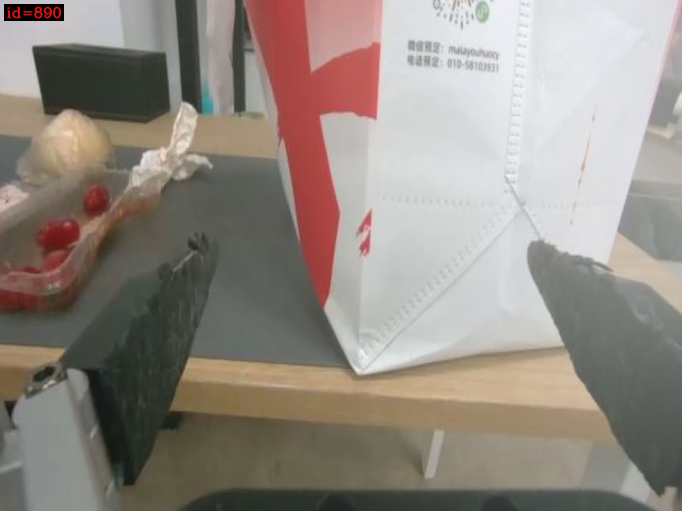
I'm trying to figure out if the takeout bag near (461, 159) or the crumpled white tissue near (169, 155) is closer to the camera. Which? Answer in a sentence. Between the takeout bag near (461, 159) and the crumpled white tissue near (169, 155), the one that comes first in depth is the takeout bag.
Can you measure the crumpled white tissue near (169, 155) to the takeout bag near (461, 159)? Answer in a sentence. In the real scene, the crumpled white tissue near (169, 155) and the takeout bag near (461, 159) are separated by 39.1 cm, point to point.
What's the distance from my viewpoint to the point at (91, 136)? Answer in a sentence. The point at (91, 136) has a depth from the camera of 47.2 cm.
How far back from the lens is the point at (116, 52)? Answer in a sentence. Looking through the camera, the point at (116, 52) is about 72.4 cm away.
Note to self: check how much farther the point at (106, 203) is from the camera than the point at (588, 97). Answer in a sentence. Measured from the camera, the point at (106, 203) sits behind the point at (588, 97) by 15.7 cm.
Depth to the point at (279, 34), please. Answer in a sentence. From the lens, the point at (279, 34) is about 25.3 cm away.
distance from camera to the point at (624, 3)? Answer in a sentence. The camera is separated from the point at (624, 3) by 24.1 cm.
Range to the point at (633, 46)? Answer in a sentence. Measured from the camera, the point at (633, 46) is 25.2 cm away.
